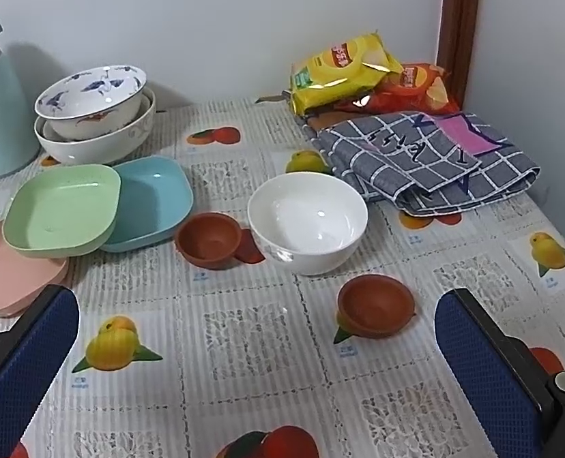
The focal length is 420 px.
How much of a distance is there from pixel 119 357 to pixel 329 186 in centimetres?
28.4

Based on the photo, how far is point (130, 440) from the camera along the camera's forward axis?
30.7 centimetres

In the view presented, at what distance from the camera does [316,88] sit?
624 mm

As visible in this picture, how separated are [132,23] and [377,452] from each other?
0.683 m

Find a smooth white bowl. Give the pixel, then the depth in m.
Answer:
(308, 221), 0.480 m

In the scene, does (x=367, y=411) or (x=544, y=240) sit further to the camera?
(x=544, y=240)

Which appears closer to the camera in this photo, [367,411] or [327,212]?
[367,411]

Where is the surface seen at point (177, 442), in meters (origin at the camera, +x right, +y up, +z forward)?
(-0.083, -0.180, 0.310)

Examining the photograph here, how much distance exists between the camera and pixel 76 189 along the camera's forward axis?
481 millimetres

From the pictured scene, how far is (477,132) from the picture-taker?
1.855 feet

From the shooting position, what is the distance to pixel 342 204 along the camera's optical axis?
0.457 meters

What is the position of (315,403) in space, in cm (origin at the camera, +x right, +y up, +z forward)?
(2.9, -15.0, 33.8)

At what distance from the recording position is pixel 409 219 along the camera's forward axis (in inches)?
19.61

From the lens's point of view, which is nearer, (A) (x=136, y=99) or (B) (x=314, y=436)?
(B) (x=314, y=436)

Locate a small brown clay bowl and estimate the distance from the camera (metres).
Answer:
(376,305), 0.402 metres

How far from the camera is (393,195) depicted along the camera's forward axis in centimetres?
44.8

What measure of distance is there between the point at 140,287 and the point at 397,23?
2.172ft

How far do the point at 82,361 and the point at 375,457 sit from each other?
0.276m

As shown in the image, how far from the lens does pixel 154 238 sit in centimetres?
45.3
